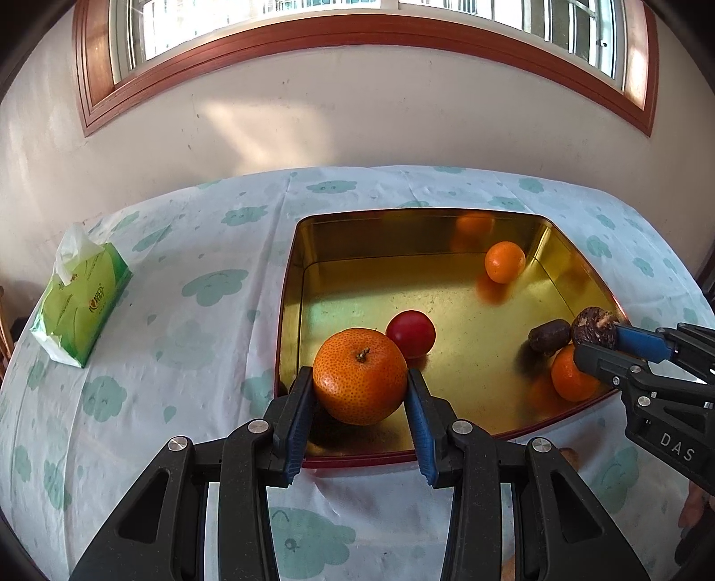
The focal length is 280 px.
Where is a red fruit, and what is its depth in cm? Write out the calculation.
Position in the image: (411, 333)
Edges: (397, 314), (428, 352)
Size in pixels = √((428 - 397)² + (352 - 314)²) = 49 px
Physical size ≈ 3.1 cm
Distance from the camera = focal length · physical size / size in pixels = 280 · 3.1 / 49 = 17.7 cm
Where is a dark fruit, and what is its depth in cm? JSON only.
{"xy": [548, 335], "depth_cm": 15.2}
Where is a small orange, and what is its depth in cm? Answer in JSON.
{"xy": [505, 262], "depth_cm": 20.3}
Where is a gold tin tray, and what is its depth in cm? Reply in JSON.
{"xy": [358, 237], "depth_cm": 22.5}
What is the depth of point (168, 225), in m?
0.32
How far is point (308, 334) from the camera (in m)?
0.19
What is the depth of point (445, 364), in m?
0.17
